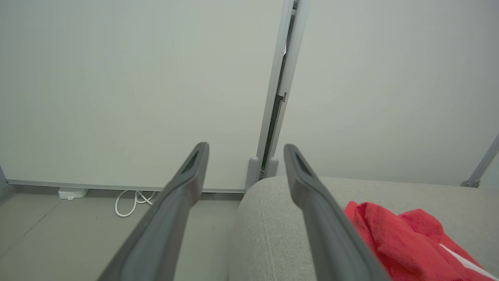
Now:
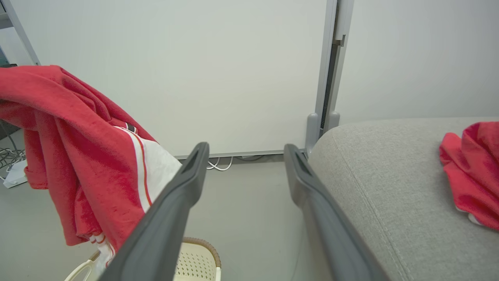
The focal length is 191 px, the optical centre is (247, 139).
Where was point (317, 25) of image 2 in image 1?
[263, 80]
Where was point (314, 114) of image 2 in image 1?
[255, 157]
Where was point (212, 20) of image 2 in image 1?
[163, 56]
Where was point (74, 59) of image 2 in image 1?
out of view
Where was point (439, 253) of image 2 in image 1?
out of view
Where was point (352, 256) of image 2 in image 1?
on the gripper
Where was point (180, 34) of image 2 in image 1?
[127, 62]
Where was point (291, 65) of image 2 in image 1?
[237, 111]
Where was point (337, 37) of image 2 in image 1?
[279, 93]
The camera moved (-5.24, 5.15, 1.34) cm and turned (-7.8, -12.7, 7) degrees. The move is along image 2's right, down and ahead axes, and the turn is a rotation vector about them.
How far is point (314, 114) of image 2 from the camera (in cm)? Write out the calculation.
Match in image 1: (255, 157)
Lens distortion: small
Corrected for the turn = (255, 157) rotated by (7.8, 12.7, -7) degrees = (299, 127)
Shift in x = 299 − 314 = -15 px
Pixels from centre = 299 − 247 = 52 px
Depth = (focal length × move right − pixels from centre × move ahead) / shift = (191 × (-5.24) − 52 × 1.34) / (-15) = (-1000.84 − 69.68) / (-15) = -1070.52 / (-15) = 71.4 cm
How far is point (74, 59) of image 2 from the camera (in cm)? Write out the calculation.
Match in image 1: out of view, so can't triangulate
Estimated depth ≈ 62.2 cm
